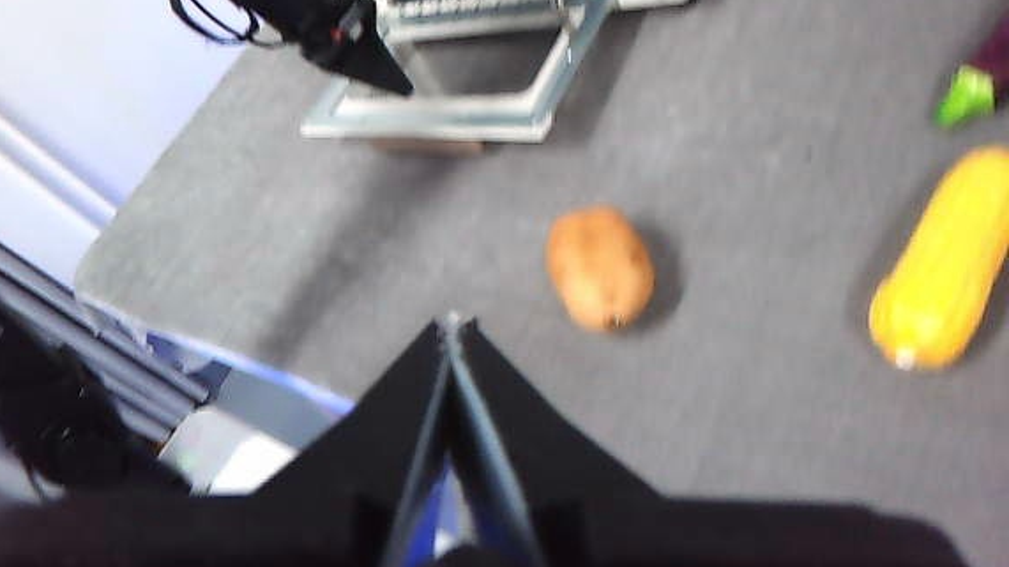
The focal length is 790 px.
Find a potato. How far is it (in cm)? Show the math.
Position in the image: (599, 264)
Endpoints: (581, 209), (621, 328)
Apparent size = √((621 − 581)² + (328 − 209)²) = 126 px
Real size ≈ 8.1 cm
Distance = focal length × real size / apparent size = 790 × 8.1 / 126 = 50.8 cm
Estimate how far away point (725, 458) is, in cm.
43.6
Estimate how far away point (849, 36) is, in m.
0.569
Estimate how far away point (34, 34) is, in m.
1.422
